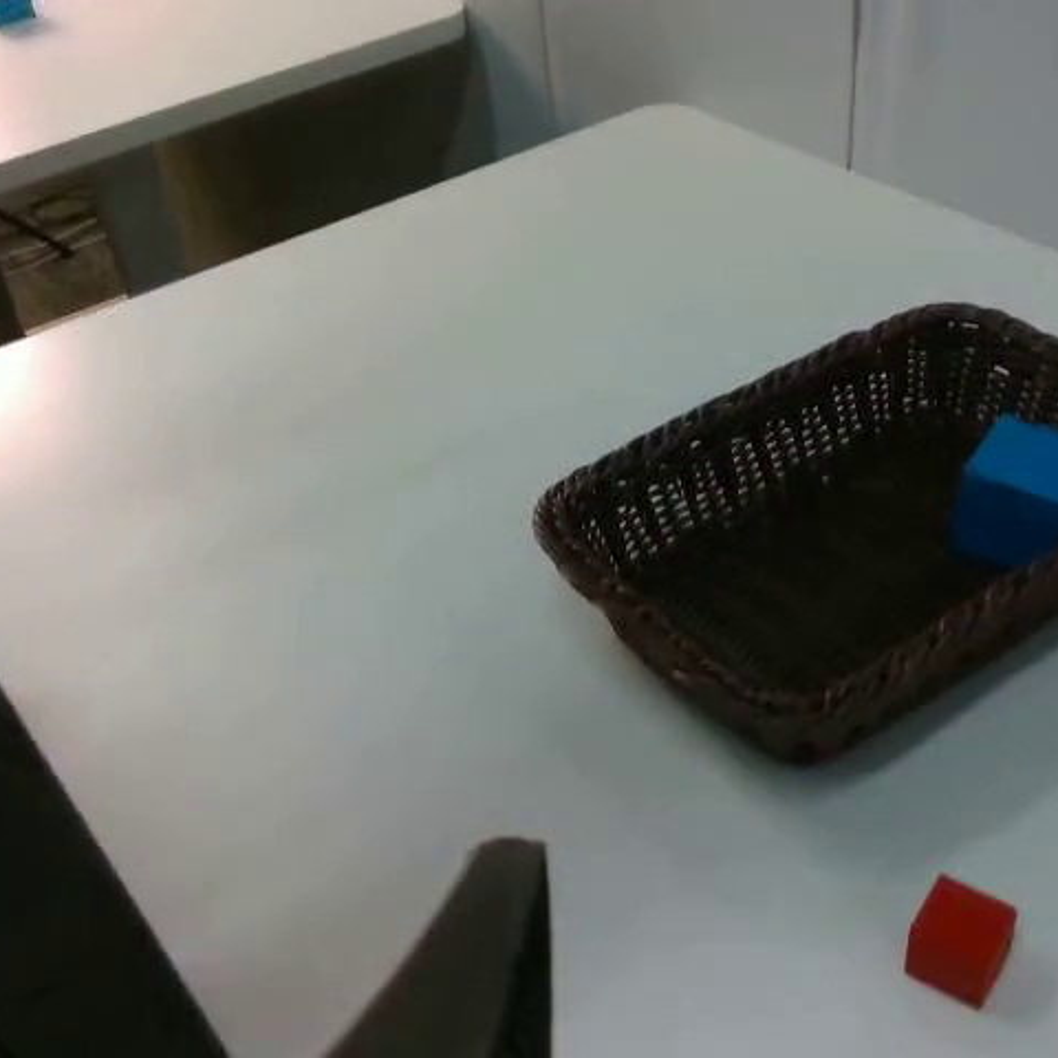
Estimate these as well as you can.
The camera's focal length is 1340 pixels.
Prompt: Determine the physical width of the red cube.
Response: 3.3 cm

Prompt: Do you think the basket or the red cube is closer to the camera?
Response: the red cube

